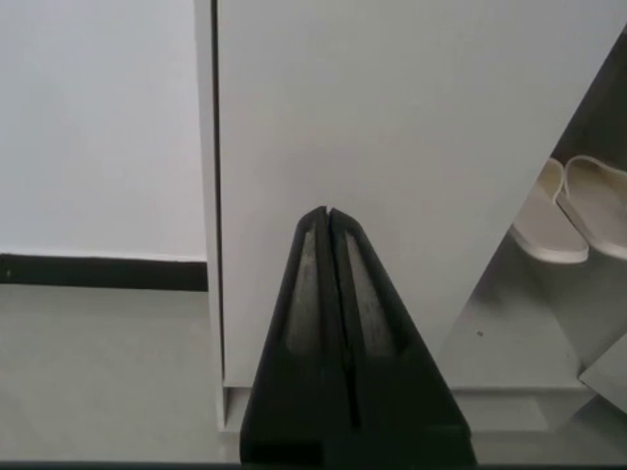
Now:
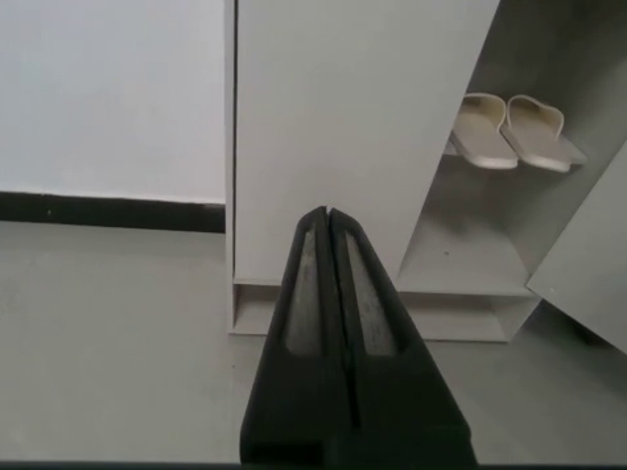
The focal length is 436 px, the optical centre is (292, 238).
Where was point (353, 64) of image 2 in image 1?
[380, 151]
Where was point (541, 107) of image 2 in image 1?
[606, 170]
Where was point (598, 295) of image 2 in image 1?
out of view
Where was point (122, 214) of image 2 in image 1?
[93, 274]
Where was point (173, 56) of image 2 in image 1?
[146, 99]
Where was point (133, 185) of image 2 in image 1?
[106, 243]
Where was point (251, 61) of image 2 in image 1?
[232, 151]
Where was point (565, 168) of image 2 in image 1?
out of view
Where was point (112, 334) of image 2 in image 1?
[76, 434]
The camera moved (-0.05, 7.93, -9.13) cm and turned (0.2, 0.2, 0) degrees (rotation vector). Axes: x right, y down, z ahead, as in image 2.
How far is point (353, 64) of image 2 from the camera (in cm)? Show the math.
Same point in image 1: (380, 151)
Lens distortion: small
Corrected for the turn = (380, 151) rotated by (-0.2, -0.2, 0) degrees = (378, 153)
Parallax in y = 153 - 64 = 89 px
Pixels from centre = 153 - 238 = -85 px
Depth = (focal length * move down - pixels from centre * move ahead) / parallax = (436 * 7.93 - (-85) * (-9.13)) / 89 = (3457.48 - 776.05) / 89 = 2681.43 / 89 = 30.1 cm
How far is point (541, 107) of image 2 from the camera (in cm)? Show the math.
Same point in image 1: (606, 170)
Lens distortion: small
Corrected for the turn = (606, 170) rotated by (-0.2, -0.2, 0) degrees = (604, 172)
Parallax in y = 172 - 107 = 65 px
Pixels from centre = 172 - 238 = -66 px
Depth = (focal length * move down - pixels from centre * move ahead) / parallax = (436 * 7.93 - (-66) * (-9.13)) / 65 = (3457.48 - 602.58) / 65 = 2854.9 / 65 = 43.9 cm
